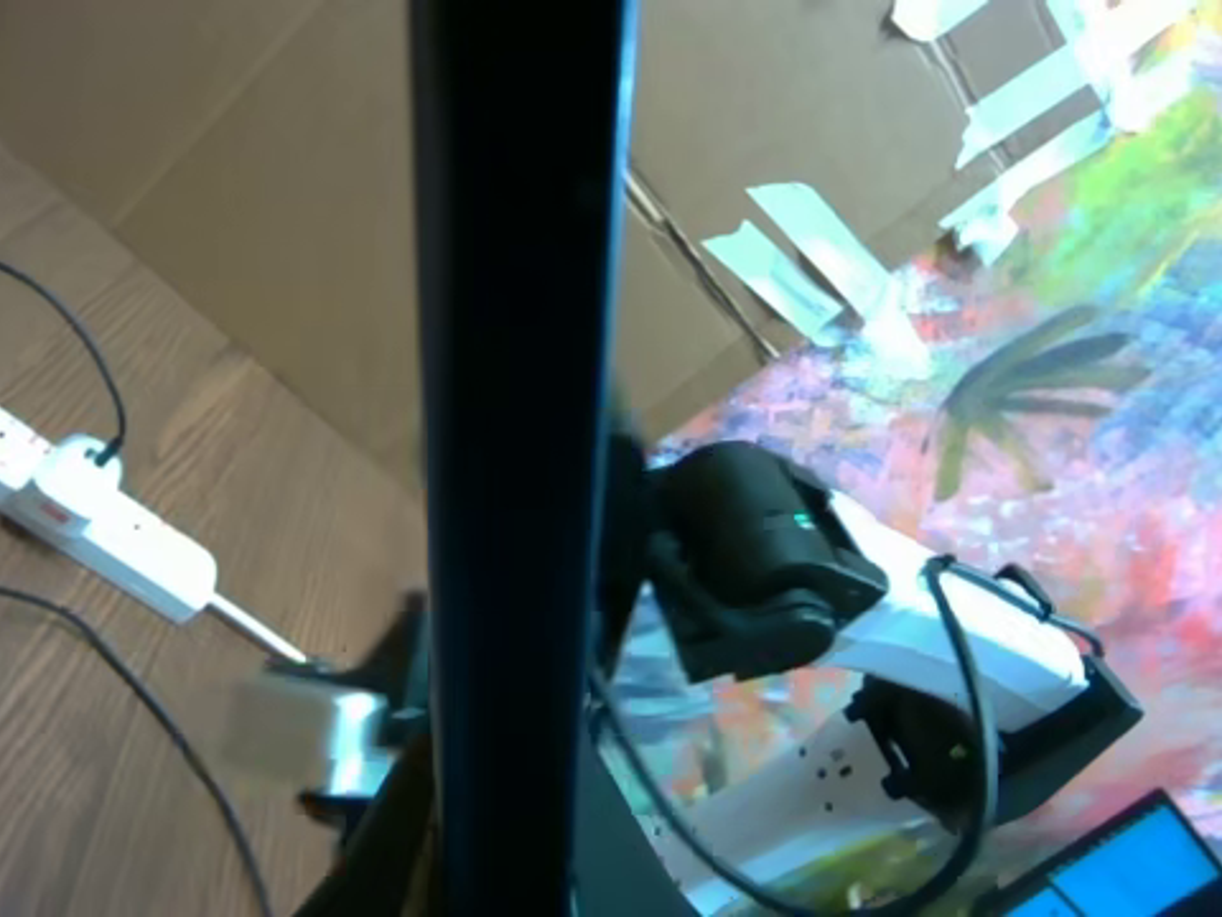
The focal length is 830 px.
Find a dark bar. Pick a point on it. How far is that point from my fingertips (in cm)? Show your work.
Where the fingertips would meet: at (502, 753), depth ≈ 9.5 cm
Dark bar: at (523, 67), depth ≈ 4.2 cm
Ahead = object depth - fingertip depth = 4.2 - 9.5 = -5.3 cm
Right of the fingertips ≈ 0.2 cm
Down from the fingertips ≈ -5.4 cm
Straight-line distance = √(ahead² + right² + down²) = √((-5.3)² + 0.2² + (-5.4)²) = 7.6 cm
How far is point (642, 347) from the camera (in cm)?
94.6
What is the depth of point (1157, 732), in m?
1.338
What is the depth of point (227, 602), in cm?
64.9
